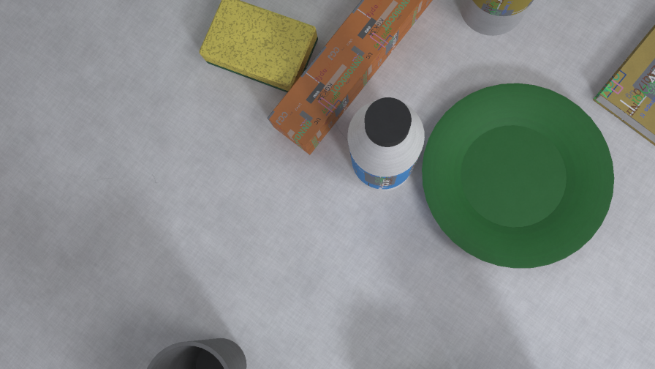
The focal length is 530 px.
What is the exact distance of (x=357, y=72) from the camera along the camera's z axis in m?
0.46

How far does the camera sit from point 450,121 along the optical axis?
1.531 feet

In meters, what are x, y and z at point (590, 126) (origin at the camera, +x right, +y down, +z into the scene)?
(0.228, -0.050, 0.455)

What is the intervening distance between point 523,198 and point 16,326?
47.7 cm

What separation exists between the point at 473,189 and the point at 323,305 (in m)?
0.17

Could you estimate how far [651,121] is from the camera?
1.478ft

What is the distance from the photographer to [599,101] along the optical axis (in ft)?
1.54

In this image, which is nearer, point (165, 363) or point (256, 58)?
point (165, 363)

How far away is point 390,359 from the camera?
0.46 metres

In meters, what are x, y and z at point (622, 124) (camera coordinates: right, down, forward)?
(0.263, -0.053, 0.468)

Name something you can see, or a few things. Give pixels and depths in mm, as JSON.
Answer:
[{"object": "plate", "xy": [517, 176], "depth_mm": 465}, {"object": "sponge", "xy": [259, 44], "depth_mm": 479}, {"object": "bottle", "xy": [384, 143], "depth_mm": 336}]

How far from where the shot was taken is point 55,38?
52.4cm

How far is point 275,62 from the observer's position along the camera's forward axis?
475 mm

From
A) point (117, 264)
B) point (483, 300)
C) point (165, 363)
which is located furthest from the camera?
point (117, 264)

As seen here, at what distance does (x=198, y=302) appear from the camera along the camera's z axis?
18.75 inches

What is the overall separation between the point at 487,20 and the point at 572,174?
154mm

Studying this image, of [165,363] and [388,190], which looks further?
[388,190]

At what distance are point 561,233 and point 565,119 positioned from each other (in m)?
0.10
